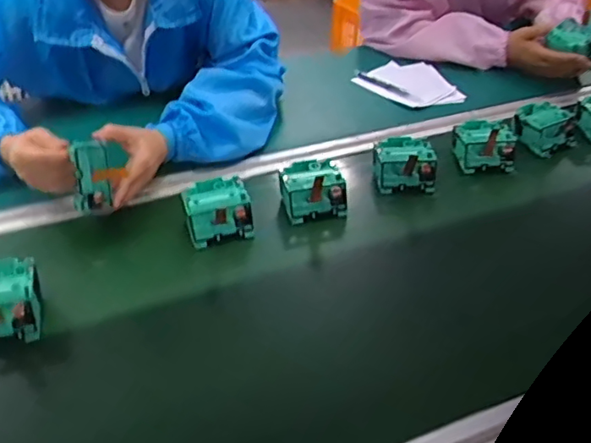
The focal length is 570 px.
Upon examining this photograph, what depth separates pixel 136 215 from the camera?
696 mm

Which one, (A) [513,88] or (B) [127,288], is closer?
(B) [127,288]

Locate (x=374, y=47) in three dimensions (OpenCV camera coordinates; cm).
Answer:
(14.1, -31.1, 102.1)

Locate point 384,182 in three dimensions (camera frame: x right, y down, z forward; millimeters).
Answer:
(112, -49, 719)

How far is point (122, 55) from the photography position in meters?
0.808

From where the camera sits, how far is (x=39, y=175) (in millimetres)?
648

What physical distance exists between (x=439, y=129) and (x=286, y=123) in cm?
22.9

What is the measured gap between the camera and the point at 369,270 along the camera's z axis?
2.109ft

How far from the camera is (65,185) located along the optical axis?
2.169ft

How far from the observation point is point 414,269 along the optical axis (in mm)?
649

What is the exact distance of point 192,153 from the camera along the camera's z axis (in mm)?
752

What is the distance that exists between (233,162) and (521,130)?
0.402 meters

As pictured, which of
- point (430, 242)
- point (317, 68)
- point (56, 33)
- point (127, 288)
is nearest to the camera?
point (127, 288)

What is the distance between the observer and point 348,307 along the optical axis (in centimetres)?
62.4

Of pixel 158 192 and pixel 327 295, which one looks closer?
pixel 327 295

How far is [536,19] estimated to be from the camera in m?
1.078

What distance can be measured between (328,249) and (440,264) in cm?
13.0

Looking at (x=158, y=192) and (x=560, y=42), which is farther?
(x=560, y=42)

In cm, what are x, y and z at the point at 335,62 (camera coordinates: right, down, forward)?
(6.7, -26.7, 96.3)

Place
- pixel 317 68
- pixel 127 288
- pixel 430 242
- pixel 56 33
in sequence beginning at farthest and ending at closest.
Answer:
pixel 317 68
pixel 56 33
pixel 430 242
pixel 127 288

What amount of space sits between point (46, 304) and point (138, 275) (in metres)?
0.095

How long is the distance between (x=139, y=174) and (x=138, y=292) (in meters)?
0.144

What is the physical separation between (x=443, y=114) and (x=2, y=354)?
0.663 meters
